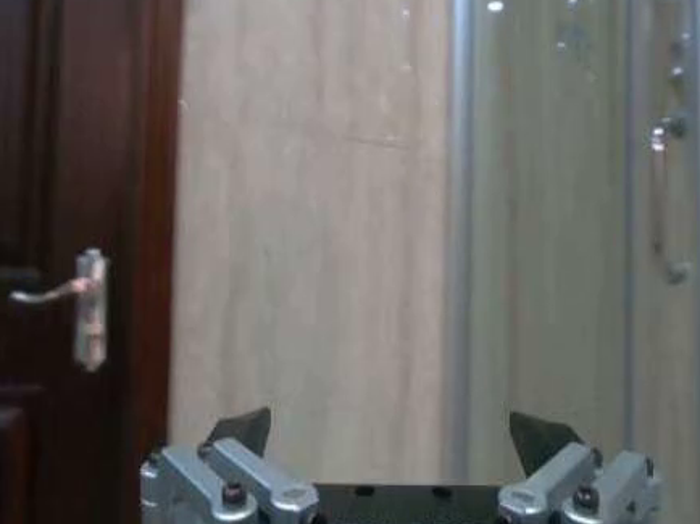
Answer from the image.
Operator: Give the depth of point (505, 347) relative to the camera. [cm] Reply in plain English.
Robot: Depth: 96.9 cm.
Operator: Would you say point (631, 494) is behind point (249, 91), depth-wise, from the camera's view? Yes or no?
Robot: no
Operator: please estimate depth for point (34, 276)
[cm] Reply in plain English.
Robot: I'd estimate 84.3 cm.
